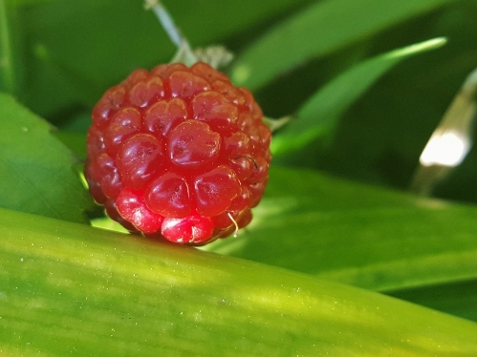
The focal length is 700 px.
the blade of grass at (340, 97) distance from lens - 66 mm
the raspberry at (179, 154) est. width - 14 mm
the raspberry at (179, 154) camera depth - 51 mm
